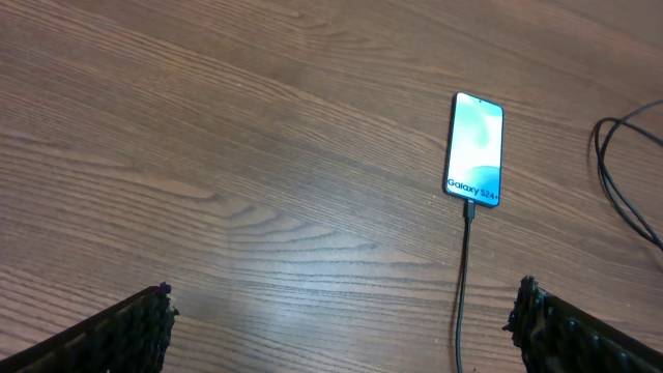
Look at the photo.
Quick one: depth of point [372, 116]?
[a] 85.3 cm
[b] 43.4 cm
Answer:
[b] 43.4 cm
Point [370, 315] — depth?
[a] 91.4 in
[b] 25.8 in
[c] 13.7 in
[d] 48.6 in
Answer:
[c] 13.7 in
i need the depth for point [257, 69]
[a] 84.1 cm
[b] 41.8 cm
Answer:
[b] 41.8 cm
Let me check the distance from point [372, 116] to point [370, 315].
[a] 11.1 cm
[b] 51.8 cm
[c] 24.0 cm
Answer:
[c] 24.0 cm
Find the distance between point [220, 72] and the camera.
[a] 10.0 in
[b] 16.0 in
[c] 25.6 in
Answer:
[b] 16.0 in
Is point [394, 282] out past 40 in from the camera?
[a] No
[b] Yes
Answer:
[a] No
